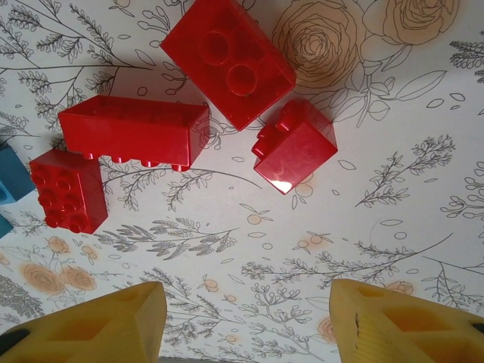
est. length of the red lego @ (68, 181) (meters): 0.052
